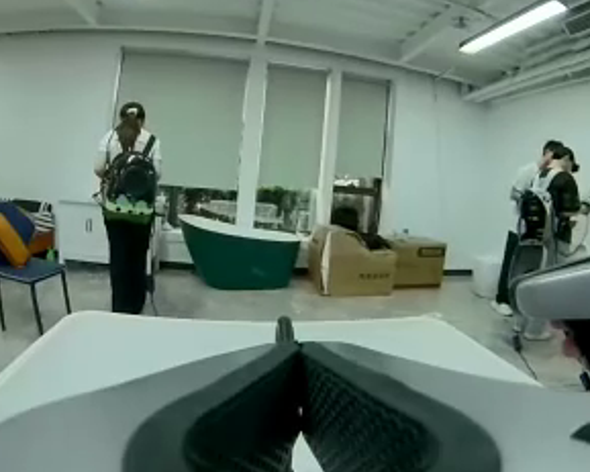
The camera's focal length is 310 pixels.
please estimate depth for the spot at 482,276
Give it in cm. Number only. 316.1
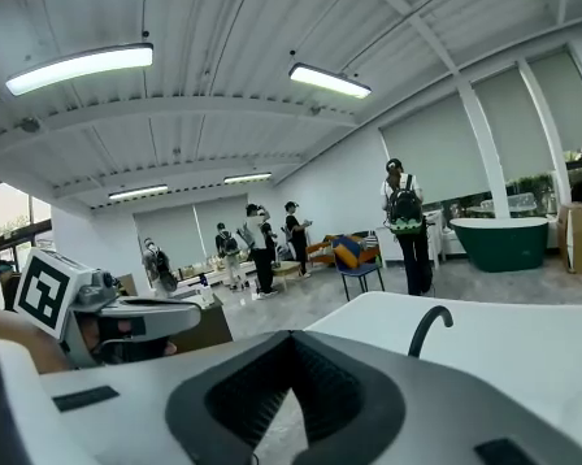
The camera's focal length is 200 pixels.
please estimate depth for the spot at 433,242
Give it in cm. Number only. 237.9
